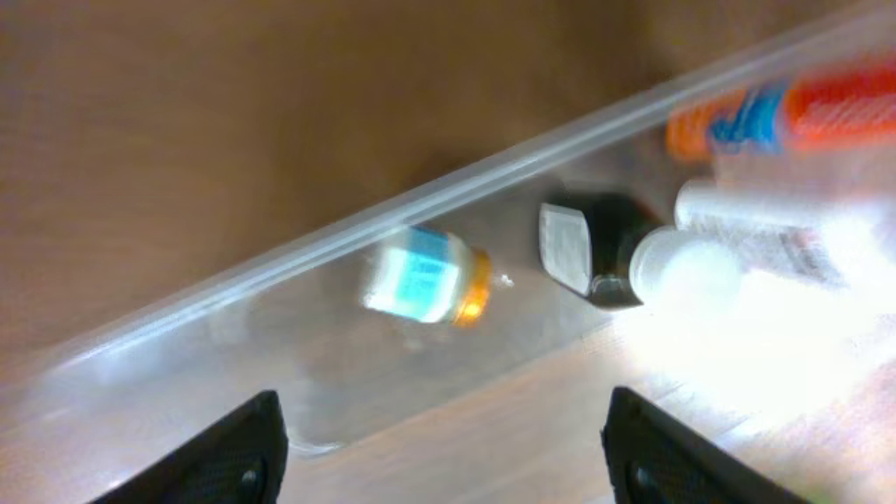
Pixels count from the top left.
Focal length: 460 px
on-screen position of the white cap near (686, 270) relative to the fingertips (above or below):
Above
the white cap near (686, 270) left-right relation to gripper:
Right
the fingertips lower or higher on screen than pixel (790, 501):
Higher
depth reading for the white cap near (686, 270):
6 inches
